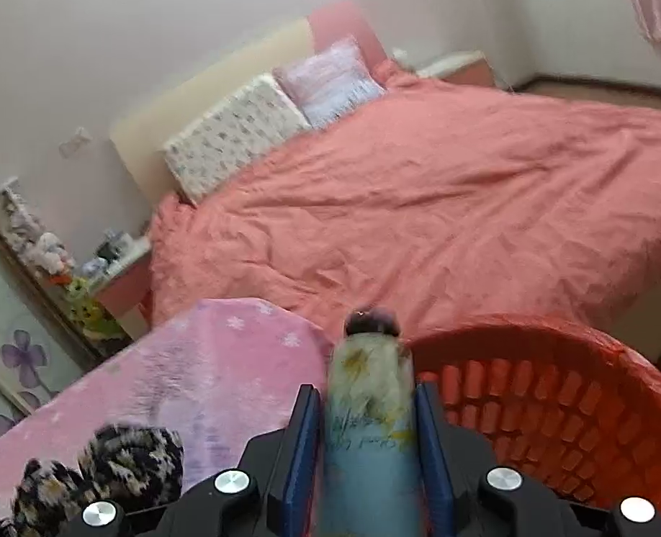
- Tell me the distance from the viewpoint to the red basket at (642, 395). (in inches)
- approximately 7.6in
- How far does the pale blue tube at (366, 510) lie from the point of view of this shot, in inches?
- approximately 3.5in
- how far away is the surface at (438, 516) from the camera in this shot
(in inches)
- approximately 2.8in
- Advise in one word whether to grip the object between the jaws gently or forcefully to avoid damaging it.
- Gently
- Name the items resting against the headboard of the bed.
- Two pillows
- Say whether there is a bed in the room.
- Yes, there is.
